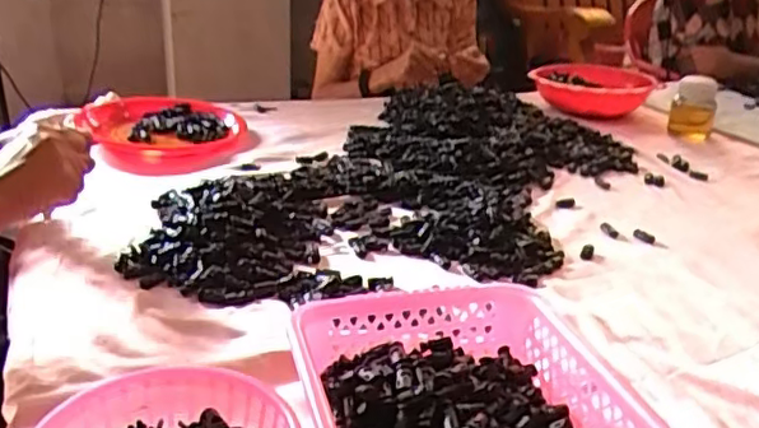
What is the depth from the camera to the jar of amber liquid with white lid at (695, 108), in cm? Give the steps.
Edge pixels: (699, 75), (687, 139)
Actual size across the view ~ 11.9 cm
Size in the image = sqrt((699 - 687)**2 + (139 - 75)**2) = 65 px
Focal length ~ 720 px
Distance = focal length * actual size / size in the image = 720 * 11.9 / 65 = 131.8 cm
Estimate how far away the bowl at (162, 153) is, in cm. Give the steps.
Edge pixels: (76, 124), (247, 125)
Actual size across the view ~ 26.6 cm
Size in the image = sqrt((247 - 76)**2 + (125 - 124)**2) = 171 px
Distance = focal length * actual size / size in the image = 720 * 26.6 / 171 = 112.0 cm
